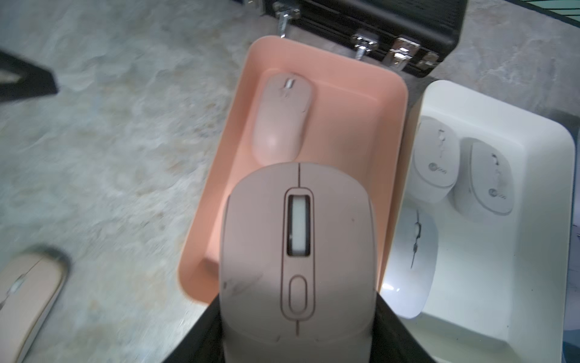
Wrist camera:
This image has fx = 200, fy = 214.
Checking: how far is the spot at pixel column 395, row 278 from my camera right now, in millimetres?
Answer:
217 millimetres.
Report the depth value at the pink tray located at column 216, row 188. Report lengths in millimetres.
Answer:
226 millimetres.
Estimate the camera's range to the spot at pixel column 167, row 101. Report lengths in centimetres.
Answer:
25.7 centimetres.
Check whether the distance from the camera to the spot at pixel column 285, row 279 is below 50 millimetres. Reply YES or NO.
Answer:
NO.
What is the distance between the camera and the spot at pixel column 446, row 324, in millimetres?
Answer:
235 millimetres.
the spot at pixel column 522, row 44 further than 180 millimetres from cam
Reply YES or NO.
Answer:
YES.
